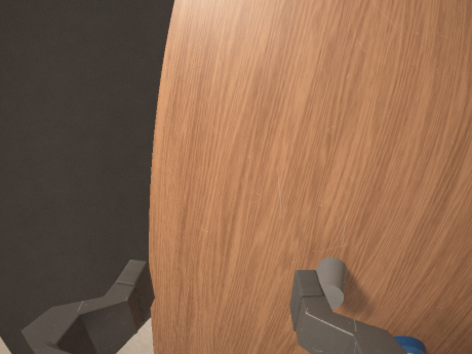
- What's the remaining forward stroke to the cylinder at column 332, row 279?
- 109 mm
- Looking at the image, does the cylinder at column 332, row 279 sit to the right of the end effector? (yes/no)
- yes
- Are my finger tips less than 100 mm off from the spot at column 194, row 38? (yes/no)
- no
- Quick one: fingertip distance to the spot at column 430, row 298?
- 270 mm
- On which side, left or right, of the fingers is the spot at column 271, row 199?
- right
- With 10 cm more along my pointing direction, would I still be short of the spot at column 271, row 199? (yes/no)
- yes
